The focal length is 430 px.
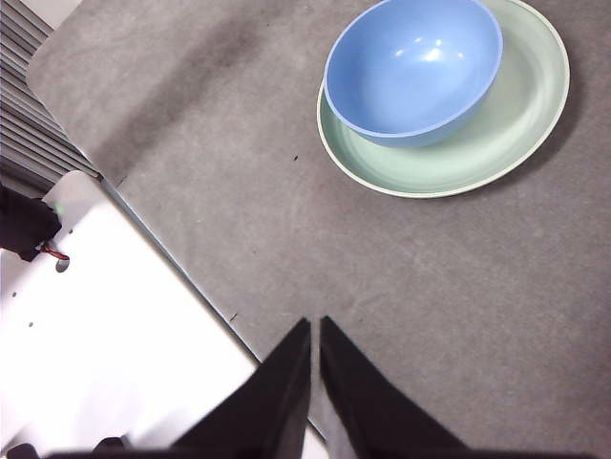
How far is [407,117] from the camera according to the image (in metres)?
0.374

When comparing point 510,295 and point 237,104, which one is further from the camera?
point 237,104

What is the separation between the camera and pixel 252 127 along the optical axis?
1.452 feet

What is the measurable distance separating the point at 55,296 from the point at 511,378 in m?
0.440

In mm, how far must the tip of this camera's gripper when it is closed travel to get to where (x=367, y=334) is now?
217

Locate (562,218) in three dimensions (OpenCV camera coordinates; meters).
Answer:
(0.177, -0.007, 0.307)

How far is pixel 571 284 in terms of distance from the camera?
11.49 inches

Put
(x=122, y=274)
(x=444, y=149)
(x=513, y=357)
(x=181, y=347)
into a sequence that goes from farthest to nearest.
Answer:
(x=122, y=274)
(x=181, y=347)
(x=444, y=149)
(x=513, y=357)

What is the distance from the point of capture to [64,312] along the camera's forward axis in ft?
1.470

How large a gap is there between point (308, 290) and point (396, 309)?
7.5 cm

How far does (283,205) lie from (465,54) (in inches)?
7.92

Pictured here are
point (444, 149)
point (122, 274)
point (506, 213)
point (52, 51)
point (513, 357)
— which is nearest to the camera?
point (513, 357)

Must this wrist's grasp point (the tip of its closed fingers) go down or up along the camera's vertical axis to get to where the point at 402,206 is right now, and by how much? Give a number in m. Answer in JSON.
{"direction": "up", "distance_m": 0.048}

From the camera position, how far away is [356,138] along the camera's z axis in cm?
39.3

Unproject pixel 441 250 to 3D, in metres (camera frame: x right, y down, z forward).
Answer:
(0.099, 0.017, 0.332)

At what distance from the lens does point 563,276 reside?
29.5 centimetres

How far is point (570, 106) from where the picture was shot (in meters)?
0.334

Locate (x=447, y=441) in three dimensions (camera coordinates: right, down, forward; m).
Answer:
(0.021, 0.033, 0.068)

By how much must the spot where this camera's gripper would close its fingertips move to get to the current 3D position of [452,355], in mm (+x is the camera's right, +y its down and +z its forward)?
(97, 60, 181)

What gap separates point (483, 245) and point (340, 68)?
0.189 metres

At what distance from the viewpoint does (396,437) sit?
6.8 cm

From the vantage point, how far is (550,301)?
0.962 feet

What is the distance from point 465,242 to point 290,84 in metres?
0.241

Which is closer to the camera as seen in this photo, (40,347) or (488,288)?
(488,288)

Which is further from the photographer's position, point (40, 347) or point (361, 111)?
point (40, 347)

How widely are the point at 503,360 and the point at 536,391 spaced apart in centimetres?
2.6

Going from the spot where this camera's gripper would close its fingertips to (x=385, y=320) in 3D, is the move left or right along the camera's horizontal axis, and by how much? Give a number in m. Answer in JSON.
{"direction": "right", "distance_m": 0.054}
